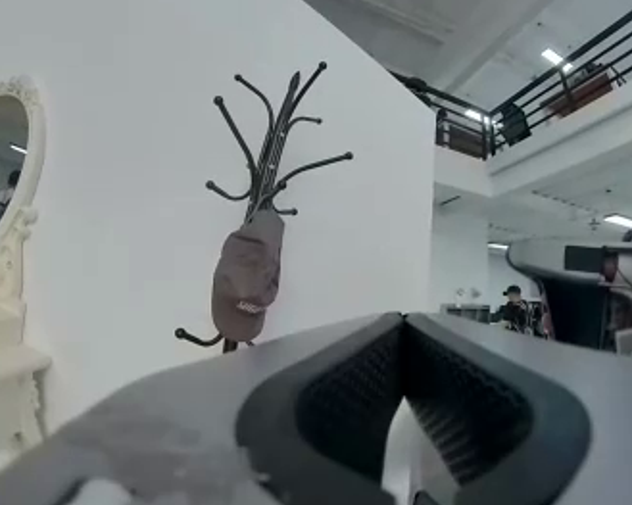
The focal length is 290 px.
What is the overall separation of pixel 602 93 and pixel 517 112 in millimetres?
1206

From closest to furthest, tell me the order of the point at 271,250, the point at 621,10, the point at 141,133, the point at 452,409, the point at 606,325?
the point at 452,409 < the point at 606,325 < the point at 271,250 < the point at 141,133 < the point at 621,10

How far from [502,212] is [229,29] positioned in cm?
411.0

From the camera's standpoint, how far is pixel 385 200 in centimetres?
110.5

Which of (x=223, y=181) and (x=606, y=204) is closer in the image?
(x=223, y=181)

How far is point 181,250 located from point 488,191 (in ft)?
10.850

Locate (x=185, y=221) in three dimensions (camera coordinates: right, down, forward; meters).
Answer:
(-0.420, -0.082, 0.945)

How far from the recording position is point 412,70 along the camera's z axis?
16.173 feet

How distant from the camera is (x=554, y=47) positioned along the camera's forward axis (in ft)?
10.519

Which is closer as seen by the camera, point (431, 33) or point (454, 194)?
point (454, 194)

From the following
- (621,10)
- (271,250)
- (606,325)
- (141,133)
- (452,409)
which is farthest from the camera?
(621,10)

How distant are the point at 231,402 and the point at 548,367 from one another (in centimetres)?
7.5

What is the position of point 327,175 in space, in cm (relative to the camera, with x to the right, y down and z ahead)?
(3.7, -28.1, 106.3)

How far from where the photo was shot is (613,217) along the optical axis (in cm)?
301.1

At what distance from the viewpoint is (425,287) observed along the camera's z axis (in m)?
1.105

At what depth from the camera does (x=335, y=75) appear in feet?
3.643

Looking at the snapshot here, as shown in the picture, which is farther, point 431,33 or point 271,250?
point 431,33

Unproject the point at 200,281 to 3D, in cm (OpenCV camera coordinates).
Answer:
(-35.3, 9.6, 93.5)

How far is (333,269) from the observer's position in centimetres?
103.2

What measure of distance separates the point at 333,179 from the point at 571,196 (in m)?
3.847

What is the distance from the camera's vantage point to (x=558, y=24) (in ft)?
8.958

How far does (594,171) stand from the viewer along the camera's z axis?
2087 mm

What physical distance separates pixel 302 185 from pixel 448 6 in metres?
5.035
